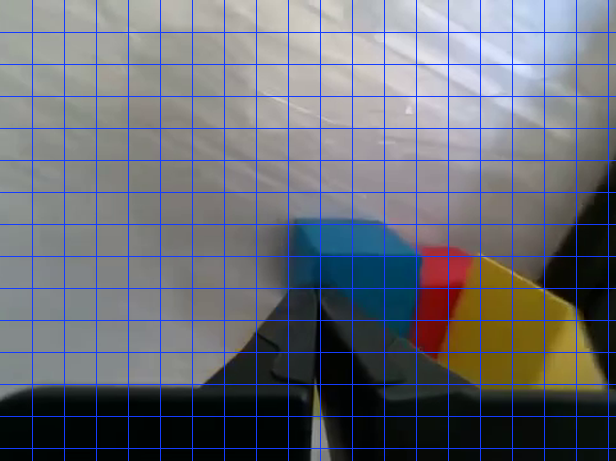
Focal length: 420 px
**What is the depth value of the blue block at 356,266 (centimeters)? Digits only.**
10.7

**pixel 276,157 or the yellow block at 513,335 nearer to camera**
yellow block at 513,335

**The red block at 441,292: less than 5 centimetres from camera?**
No

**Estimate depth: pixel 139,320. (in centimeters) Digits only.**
13.5

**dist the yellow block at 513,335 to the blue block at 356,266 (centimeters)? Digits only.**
4.0

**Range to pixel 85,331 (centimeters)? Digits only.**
13.2

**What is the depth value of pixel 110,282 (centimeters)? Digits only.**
12.8

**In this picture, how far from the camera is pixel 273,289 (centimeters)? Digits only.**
14.0

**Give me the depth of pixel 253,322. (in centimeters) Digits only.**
14.3

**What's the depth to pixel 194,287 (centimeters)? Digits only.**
13.5

